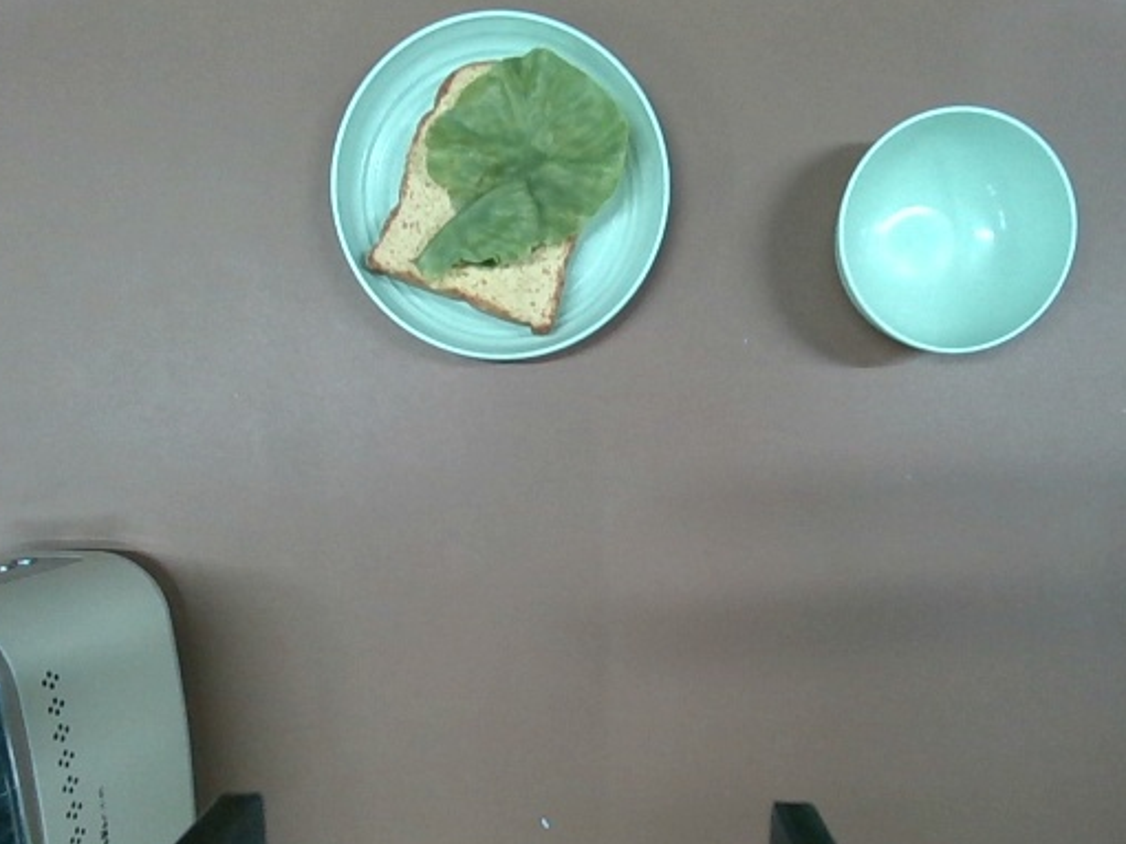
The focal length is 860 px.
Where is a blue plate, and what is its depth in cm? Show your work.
Pixel: (618, 250)
Edges: (331, 186), (668, 186)
Size in the image = 668 - 331 = 337 px
Physical size ≈ 19.9 cm
Depth = focal length × physical size / size in the image = 860 × 19.9 / 337 = 50.8 cm
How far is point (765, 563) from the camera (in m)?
0.544
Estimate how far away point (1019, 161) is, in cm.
48.0
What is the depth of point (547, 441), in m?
0.535
